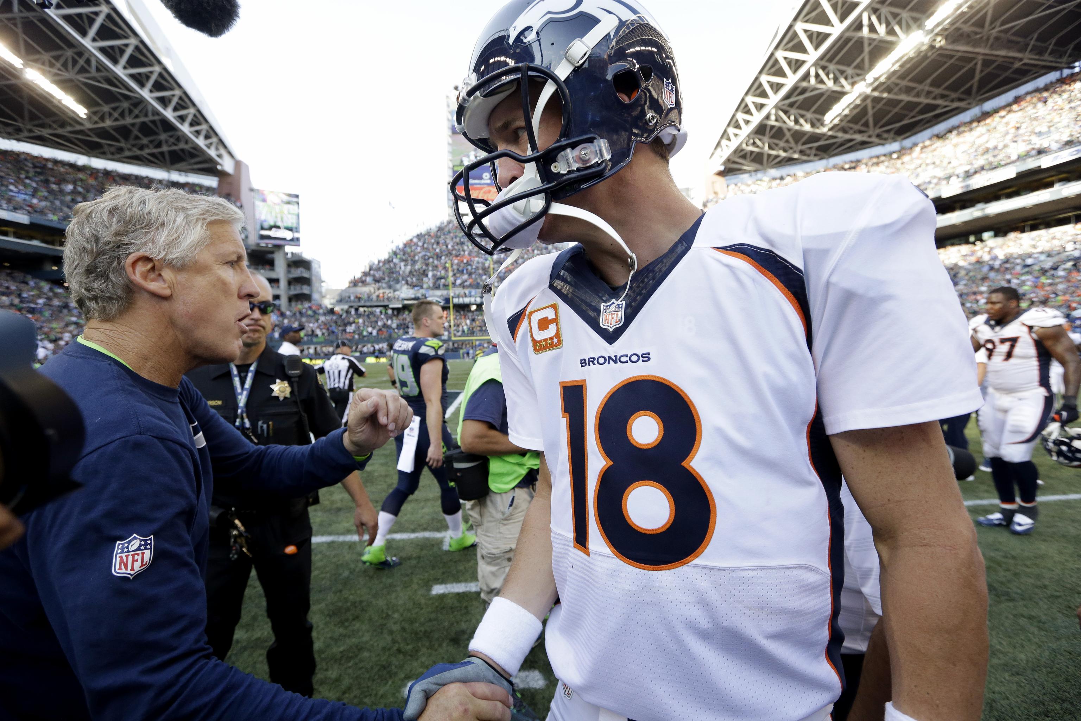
1. Before I go further, how long is the seahawks player in navy jersey at (424, 430)?
Looks like 1.93 meters.
2. How long do you think the security officer at (268, 514) is?
1.75 meters or so.
3. Pick the nearer of the seahawks player in navy jersey at (424, 430) and the security officer at (268, 514).
the security officer
